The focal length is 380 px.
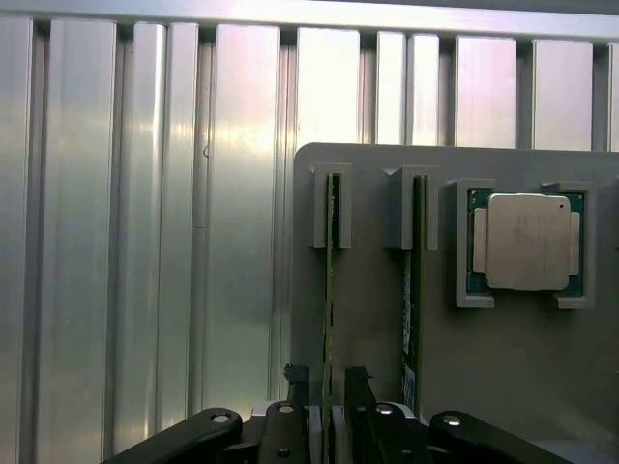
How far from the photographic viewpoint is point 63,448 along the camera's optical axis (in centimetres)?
18.0

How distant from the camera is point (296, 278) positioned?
0.181m

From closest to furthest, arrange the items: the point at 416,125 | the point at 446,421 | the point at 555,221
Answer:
the point at 446,421
the point at 555,221
the point at 416,125

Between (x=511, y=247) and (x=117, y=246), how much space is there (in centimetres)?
18.3

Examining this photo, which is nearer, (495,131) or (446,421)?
(446,421)

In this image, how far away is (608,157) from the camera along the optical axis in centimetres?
18.6

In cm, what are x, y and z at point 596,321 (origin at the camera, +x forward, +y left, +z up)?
(18.3, -14.0, -4.1)

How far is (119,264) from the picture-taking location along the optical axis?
0.602 feet

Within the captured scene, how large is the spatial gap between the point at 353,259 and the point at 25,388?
16.9 centimetres

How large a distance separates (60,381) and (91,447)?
35mm

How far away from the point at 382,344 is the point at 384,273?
34 millimetres

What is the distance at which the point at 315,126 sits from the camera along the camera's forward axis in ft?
0.614

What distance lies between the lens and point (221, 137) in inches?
7.32

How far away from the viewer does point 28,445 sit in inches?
7.10

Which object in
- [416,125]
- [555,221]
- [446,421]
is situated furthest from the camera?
[416,125]

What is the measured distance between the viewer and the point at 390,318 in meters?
0.179

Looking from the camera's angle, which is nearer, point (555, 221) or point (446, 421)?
point (446, 421)

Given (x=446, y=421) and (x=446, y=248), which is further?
(x=446, y=248)

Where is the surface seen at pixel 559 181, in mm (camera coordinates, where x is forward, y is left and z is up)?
(175, -116, 26)

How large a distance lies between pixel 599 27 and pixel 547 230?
116 millimetres

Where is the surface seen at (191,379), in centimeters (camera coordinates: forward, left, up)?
(18.3, 5.7, -6.9)

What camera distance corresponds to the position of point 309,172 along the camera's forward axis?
0.180 m

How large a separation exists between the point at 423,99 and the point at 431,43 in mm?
29
